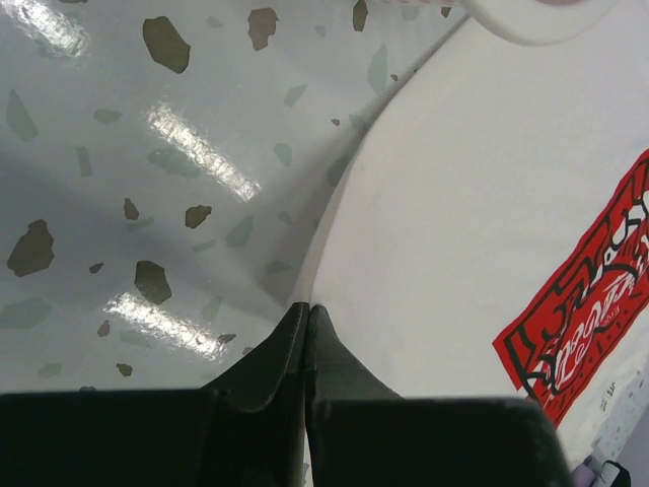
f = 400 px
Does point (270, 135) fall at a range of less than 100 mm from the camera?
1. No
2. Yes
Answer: 1.
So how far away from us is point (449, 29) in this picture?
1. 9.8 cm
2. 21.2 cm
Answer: 2.
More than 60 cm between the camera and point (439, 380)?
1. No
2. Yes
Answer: 1.
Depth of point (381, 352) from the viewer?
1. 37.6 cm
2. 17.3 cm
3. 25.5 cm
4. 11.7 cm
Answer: 3.
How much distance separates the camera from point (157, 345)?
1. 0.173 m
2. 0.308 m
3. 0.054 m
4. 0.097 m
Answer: 1.
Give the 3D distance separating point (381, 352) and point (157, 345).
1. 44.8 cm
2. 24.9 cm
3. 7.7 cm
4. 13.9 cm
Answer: 4.
